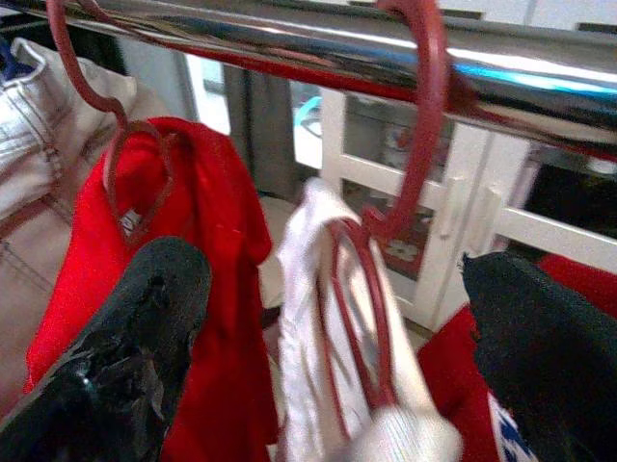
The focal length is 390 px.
What's the depth to point (90, 199) (inches)?
Answer:
8.6 inches
In this photo, does point (504, 197) lie less than 20 inches from the point the shot was taken from?
Answer:
no
Give the depth of point (443, 279) relative to the camera. Answer in inches.
Answer:
39.2 inches
Between point (191, 164) and point (129, 289), which is nearer the lens?
Answer:
point (129, 289)
Depth estimate for point (154, 211), please. Answer in inches.
Answer:
10.7 inches
In this picture, how far from the camera is point (67, 57) (inches)?
Answer:
7.0 inches
